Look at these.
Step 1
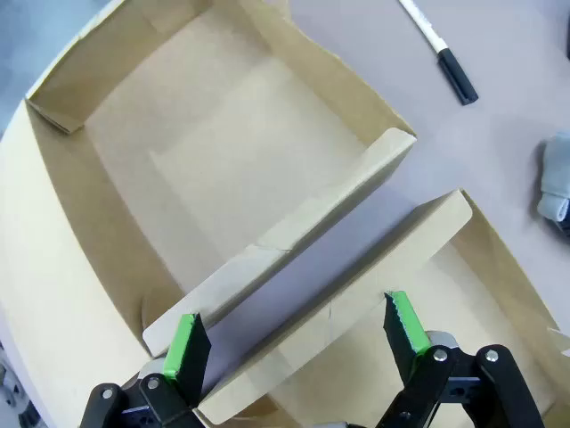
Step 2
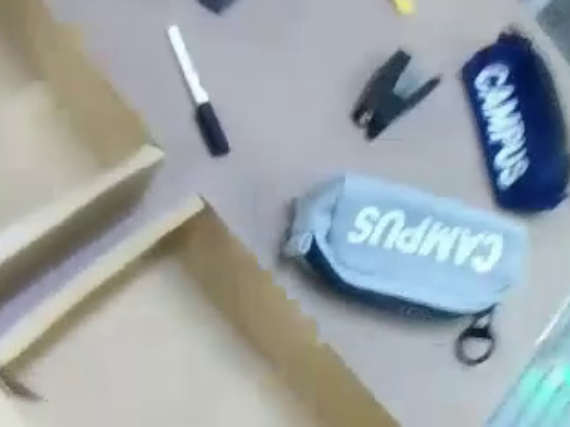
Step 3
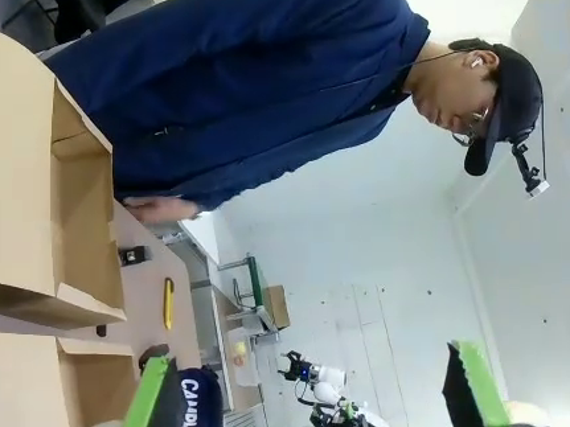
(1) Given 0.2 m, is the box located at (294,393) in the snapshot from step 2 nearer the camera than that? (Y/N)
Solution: N
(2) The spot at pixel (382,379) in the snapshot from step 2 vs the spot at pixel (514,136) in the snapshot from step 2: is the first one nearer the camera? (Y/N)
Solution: Y
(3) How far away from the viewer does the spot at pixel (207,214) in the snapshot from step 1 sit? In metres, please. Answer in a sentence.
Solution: The spot at pixel (207,214) in the snapshot from step 1 appears at a camera distance of 0.249 m.
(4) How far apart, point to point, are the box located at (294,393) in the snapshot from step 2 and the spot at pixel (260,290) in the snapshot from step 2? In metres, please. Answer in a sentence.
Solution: Measured in 3D, the distance from the box located at (294,393) in the snapshot from step 2 to the spot at pixel (260,290) in the snapshot from step 2 is 0.098 m.
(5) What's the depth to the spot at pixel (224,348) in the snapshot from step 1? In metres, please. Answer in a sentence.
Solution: From the look of it, the spot at pixel (224,348) in the snapshot from step 1 is 0.236 m from the camera.
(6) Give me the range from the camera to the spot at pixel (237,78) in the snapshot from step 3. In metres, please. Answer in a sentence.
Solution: From where the picture was taken, the spot at pixel (237,78) in the snapshot from step 3 is about 0.747 m away.
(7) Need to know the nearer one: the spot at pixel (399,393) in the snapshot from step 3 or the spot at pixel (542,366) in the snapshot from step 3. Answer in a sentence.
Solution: Measured from the camera, the closer of the spot at pixel (399,393) in the snapshot from step 3 and the spot at pixel (542,366) in the snapshot from step 3 is the spot at pixel (542,366) in the snapshot from step 3.
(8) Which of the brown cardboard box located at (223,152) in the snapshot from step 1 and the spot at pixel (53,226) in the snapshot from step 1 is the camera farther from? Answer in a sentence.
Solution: Of the two, the brown cardboard box located at (223,152) in the snapshot from step 1 and the spot at pixel (53,226) in the snapshot from step 1, the farther is the brown cardboard box located at (223,152) in the snapshot from step 1.
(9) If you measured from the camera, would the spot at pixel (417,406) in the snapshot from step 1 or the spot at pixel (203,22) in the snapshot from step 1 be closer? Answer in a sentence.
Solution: For the spot at pixel (417,406) in the snapshot from step 1 versus the spot at pixel (203,22) in the snapshot from step 1, closer to the camera is the spot at pixel (417,406) in the snapshot from step 1.
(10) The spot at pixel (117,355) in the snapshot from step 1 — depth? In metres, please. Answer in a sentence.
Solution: The camera sees the spot at pixel (117,355) in the snapshot from step 1 at a depth of 0.161 m.
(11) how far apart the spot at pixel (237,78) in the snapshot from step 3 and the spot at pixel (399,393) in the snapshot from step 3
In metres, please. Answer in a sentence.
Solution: The distance from the spot at pixel (237,78) in the snapshot from step 3 to the spot at pixel (399,393) in the snapshot from step 3 is 2.862 m.
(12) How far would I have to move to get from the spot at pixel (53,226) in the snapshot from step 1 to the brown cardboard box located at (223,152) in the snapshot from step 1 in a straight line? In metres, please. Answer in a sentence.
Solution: The distance separating the spot at pixel (53,226) in the snapshot from step 1 and the brown cardboard box located at (223,152) in the snapshot from step 1 is roughly 0.140 m.
